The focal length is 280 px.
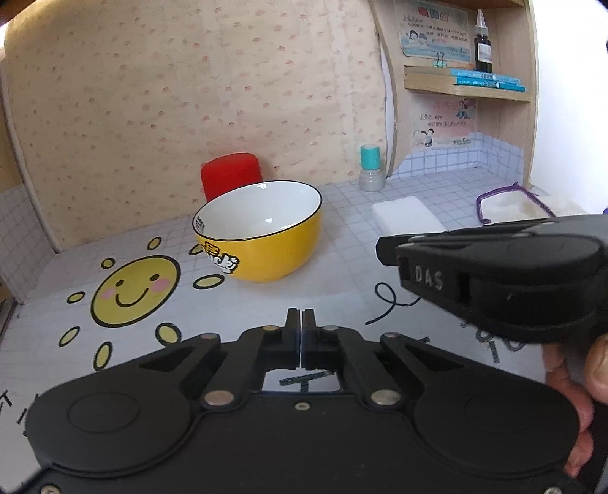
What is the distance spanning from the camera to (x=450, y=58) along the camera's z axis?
303 mm

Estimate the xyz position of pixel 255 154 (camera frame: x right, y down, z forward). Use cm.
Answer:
(-6.2, -12.7, 36.4)

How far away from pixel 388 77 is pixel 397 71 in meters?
0.017

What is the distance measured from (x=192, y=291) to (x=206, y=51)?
0.926 ft

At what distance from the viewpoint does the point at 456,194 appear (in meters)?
0.339

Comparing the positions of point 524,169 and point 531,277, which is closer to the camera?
point 531,277

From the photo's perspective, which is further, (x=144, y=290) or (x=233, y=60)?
(x=233, y=60)

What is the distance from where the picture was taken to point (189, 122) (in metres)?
0.319

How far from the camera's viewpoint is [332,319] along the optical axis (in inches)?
8.01

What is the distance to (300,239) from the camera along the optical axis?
0.206 metres

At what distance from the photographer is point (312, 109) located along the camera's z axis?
1.125 feet

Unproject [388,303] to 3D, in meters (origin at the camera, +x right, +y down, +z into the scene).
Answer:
(0.066, 0.042, 0.208)

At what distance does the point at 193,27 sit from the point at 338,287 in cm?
34.1

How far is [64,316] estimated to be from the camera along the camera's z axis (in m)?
0.227

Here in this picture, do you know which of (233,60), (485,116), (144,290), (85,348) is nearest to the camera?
(85,348)

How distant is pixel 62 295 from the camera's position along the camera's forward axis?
259 mm

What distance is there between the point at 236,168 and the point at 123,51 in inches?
8.96

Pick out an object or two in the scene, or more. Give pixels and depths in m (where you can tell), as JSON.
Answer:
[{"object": "yellow bowl", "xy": [262, 231]}, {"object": "sun drawing", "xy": [133, 290], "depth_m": 0.256}]
